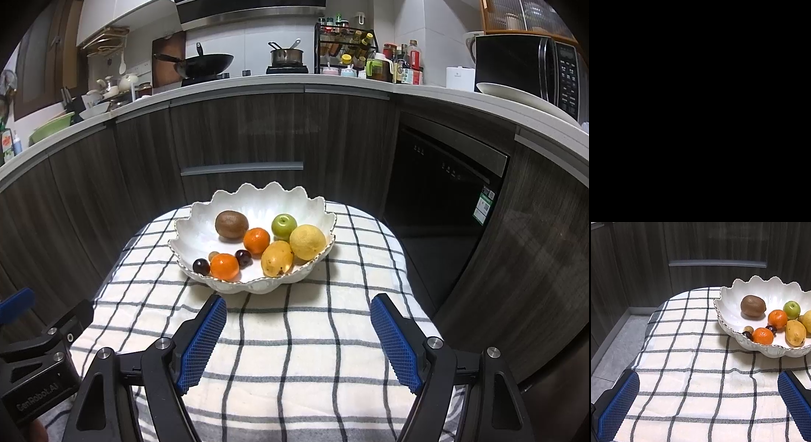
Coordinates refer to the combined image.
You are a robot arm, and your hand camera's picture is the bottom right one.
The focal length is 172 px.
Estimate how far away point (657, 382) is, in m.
0.295
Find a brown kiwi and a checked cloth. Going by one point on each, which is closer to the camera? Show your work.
Brown kiwi: at (753, 306), depth ≈ 40.3 cm
Checked cloth: at (699, 401), depth ≈ 26.5 cm
Depths: 26.5 < 40.3
Closer: checked cloth
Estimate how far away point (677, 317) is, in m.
0.452
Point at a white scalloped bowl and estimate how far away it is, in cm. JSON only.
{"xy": [730, 301], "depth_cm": 43.9}
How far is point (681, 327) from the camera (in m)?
0.419
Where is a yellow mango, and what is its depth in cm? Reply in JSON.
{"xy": [795, 333], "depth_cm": 32.9}
